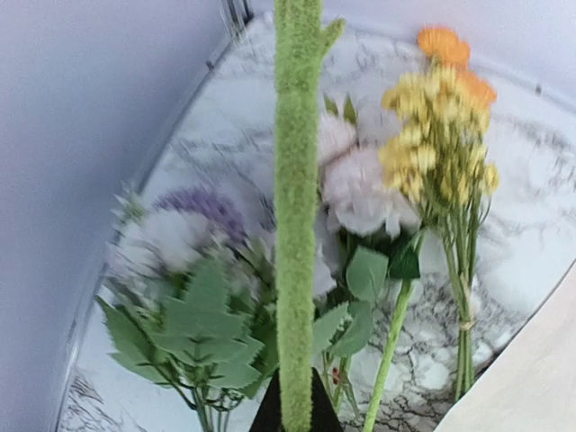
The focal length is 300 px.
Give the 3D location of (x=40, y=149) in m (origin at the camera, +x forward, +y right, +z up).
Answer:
(0.190, -0.213, 0.061)

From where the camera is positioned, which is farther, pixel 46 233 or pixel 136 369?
pixel 46 233

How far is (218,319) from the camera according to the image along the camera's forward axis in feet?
0.435

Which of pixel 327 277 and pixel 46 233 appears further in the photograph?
pixel 46 233

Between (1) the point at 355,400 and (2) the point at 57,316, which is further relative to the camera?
(2) the point at 57,316

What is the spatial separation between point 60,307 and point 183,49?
12.78 inches

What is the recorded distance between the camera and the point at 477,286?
213 millimetres

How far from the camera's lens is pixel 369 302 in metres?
0.192

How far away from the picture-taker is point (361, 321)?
0.624 ft

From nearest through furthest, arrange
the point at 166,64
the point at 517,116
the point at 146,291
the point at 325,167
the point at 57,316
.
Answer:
1. the point at 146,291
2. the point at 325,167
3. the point at 57,316
4. the point at 517,116
5. the point at 166,64

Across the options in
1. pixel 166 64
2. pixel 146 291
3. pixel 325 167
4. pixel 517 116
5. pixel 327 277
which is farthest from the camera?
pixel 166 64

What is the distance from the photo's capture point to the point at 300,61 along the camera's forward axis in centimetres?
4.9

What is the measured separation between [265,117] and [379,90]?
0.119 metres

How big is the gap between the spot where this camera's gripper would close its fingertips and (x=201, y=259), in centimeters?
7.2

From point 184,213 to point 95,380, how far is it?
0.679ft

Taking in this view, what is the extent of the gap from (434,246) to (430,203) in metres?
0.061

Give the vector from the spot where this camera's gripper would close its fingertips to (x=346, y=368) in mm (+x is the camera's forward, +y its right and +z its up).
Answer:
(101, 36, -49)

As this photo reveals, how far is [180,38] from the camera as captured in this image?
30.4cm

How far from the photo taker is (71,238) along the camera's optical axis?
248mm

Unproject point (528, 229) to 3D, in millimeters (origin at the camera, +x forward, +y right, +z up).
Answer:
(222, 216, -7)

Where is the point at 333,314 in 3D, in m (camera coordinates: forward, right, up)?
(0.169, 0.023, -0.053)

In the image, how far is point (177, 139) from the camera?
0.928 feet

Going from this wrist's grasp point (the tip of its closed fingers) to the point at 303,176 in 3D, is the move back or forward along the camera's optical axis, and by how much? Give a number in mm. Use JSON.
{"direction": "back", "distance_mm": 43}

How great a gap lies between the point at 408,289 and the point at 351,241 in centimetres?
5.4

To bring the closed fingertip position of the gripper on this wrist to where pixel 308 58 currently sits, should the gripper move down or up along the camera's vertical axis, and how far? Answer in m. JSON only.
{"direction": "up", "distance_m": 0.082}

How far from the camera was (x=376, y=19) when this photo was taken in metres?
0.322

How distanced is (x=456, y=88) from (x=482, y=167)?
2.28 inches
